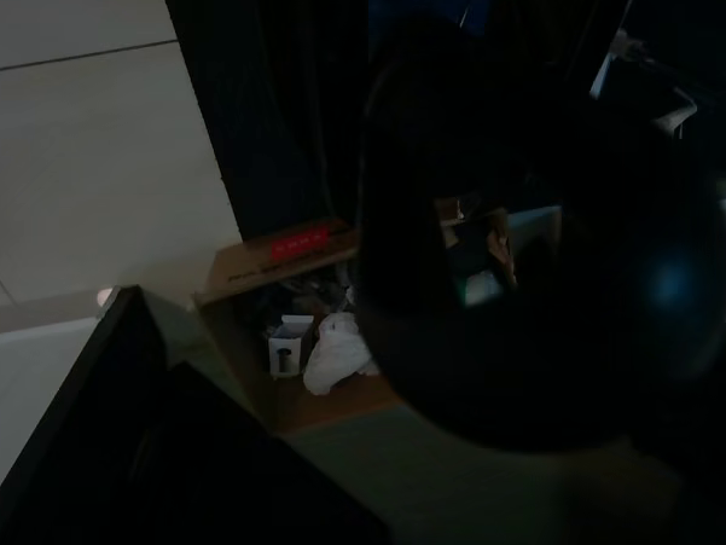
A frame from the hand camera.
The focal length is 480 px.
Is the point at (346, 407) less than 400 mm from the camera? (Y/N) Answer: N
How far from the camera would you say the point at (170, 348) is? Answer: 792 mm
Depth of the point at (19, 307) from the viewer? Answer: 711 mm
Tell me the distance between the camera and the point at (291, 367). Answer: 753 mm
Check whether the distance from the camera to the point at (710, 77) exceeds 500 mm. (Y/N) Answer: Y
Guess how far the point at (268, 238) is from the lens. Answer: 709 mm
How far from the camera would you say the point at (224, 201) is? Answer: 690 mm
